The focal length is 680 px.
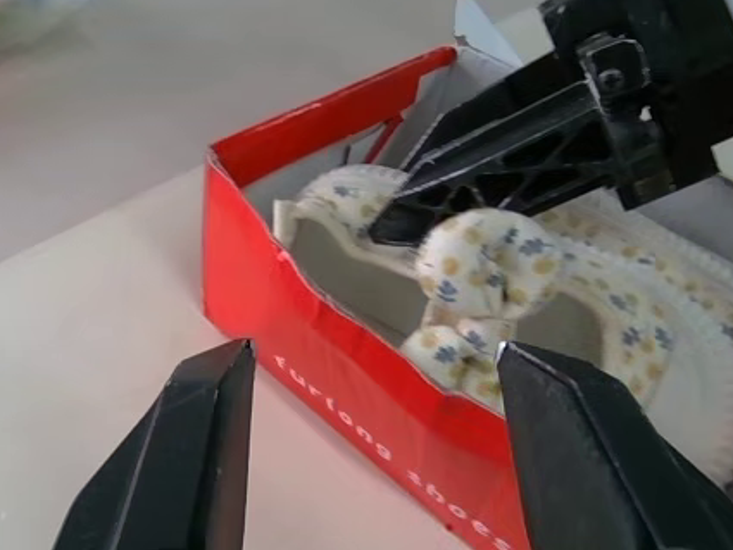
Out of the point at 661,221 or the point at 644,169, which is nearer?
the point at 644,169

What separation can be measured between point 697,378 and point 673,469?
156mm

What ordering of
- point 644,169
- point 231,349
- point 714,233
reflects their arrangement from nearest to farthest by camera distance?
point 231,349, point 644,169, point 714,233

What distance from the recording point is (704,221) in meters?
0.27

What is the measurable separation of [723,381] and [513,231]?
84 millimetres

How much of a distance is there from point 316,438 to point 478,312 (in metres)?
0.08

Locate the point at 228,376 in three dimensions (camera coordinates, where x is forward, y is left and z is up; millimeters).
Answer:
(80, 17, -12)

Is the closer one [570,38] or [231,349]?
[231,349]

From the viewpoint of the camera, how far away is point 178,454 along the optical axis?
0.217 feet

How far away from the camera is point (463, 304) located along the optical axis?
0.19m

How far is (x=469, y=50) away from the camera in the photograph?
301mm

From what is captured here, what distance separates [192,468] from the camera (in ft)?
0.21

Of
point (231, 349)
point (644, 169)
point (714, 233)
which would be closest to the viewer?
point (231, 349)

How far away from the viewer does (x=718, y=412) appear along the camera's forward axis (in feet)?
0.67

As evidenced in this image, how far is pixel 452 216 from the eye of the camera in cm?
21.2

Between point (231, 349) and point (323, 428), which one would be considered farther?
point (323, 428)

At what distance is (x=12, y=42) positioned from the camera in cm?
36.8

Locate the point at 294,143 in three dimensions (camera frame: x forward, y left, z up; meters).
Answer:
(0.249, 0.026, 0.047)

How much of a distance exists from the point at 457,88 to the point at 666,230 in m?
0.11

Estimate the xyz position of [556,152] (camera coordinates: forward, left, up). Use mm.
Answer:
(197, -53, 34)

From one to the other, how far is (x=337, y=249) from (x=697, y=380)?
0.385ft

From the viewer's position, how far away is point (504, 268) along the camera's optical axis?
0.626 feet

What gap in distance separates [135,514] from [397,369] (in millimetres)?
134
